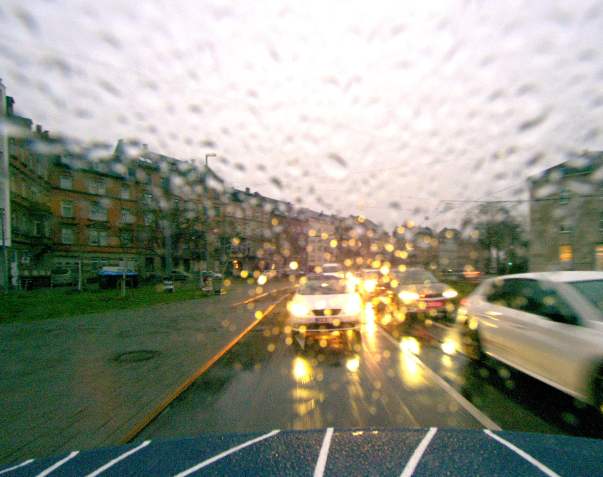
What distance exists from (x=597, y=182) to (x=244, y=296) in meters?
40.6

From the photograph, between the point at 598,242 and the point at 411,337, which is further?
the point at 598,242

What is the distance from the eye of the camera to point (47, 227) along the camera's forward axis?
3876 cm

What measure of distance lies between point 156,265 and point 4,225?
22891 millimetres

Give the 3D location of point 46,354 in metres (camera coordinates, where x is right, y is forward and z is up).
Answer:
(-4.82, 6.14, -2.26)

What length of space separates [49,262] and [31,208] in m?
9.13

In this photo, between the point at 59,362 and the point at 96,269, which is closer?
the point at 59,362

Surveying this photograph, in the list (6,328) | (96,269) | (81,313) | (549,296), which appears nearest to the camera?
(549,296)

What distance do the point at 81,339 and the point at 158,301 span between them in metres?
8.69

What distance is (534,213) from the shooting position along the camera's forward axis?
3608cm

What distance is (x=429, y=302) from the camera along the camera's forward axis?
28.1 ft

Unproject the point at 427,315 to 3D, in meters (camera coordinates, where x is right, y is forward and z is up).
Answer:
(3.73, 8.45, -2.27)

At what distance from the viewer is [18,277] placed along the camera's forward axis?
110ft

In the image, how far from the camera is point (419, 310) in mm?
8559

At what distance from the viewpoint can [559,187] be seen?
34.7m

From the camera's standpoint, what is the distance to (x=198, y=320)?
10247mm

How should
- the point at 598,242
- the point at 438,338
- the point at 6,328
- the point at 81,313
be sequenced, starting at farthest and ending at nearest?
1. the point at 598,242
2. the point at 81,313
3. the point at 6,328
4. the point at 438,338

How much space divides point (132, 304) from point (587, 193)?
4537cm

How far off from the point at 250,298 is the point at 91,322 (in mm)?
9750

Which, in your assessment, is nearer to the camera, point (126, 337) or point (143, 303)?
point (126, 337)

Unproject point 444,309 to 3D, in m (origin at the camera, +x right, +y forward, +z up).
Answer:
(4.23, 8.43, -2.07)

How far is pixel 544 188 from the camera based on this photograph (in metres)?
35.7

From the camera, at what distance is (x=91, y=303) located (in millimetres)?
15252
